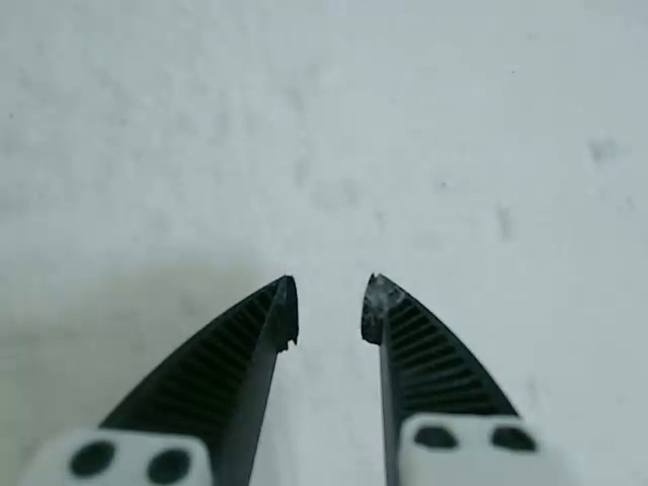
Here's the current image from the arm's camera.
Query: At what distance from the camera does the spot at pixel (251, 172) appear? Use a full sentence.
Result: From where the picture was taken, the spot at pixel (251, 172) is about 6.9 inches away.
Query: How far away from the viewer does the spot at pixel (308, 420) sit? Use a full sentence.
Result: Looking through the camera, the spot at pixel (308, 420) is about 6.5 inches away.
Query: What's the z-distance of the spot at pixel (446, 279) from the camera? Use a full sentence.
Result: The z-distance from the camera to the spot at pixel (446, 279) is 7.8 inches.
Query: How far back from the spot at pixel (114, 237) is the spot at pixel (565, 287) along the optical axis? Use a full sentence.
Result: The range offset of the spot at pixel (565, 287) beyond the spot at pixel (114, 237) is 2.7 inches.
